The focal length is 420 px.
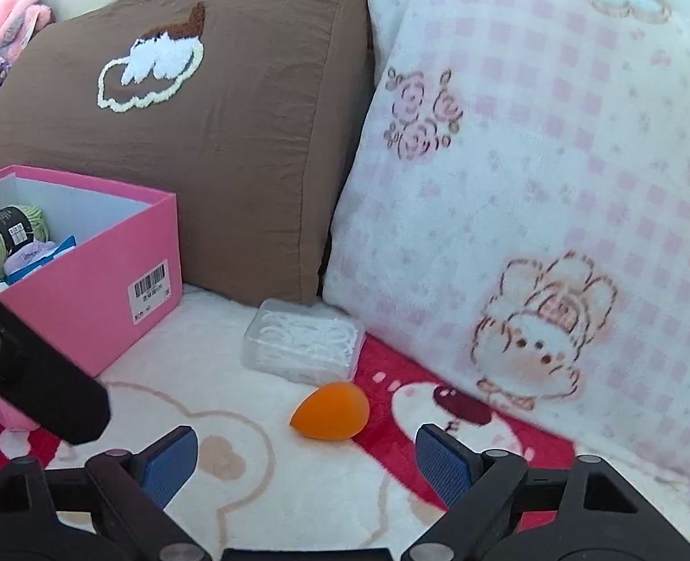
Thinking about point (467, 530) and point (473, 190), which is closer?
point (467, 530)

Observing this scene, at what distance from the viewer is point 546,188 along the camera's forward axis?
276mm

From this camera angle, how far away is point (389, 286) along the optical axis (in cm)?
34.2

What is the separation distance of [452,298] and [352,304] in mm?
93

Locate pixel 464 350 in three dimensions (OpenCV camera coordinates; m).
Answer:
(0.098, 0.055, 0.332)

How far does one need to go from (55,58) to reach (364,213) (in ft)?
1.600

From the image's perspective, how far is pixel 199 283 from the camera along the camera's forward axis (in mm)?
397

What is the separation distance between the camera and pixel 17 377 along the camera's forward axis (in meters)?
0.073

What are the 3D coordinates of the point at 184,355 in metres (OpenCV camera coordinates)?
(-0.130, 0.059, 0.322)

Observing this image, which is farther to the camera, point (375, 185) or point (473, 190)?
point (375, 185)

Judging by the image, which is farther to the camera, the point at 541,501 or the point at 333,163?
the point at 333,163

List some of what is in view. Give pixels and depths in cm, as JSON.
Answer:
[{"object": "orange egg-shaped sponge", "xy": [331, 411], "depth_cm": 26.8}, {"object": "brown cushion", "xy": [196, 114], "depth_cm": 33.7}, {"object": "pink box", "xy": [94, 290], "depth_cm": 26.2}, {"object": "pink checked pillow", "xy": [537, 199], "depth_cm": 28.0}]

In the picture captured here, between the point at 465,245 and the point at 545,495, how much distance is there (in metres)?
0.249

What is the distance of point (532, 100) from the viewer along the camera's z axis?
10.37 inches

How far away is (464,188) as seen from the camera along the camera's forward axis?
0.300 metres

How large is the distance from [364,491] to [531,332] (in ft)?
0.562

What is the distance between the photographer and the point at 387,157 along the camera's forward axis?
334 millimetres

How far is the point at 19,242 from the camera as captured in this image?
36.4 centimetres
